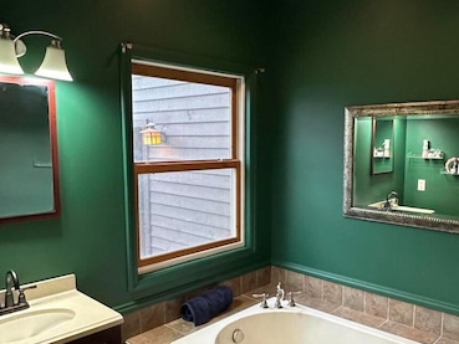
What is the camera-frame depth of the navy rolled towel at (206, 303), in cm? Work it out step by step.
Opposite edges: (182, 319), (232, 291)
Actual size across the line of sight ≈ 35.9 cm
Apparent size = √((232 − 182)² + (319 − 291)²) = 57 px
Focal length ≈ 410 px
Distance from the camera = focal length × actual size / apparent size = 410 × 35.9 / 57 = 258.2 cm
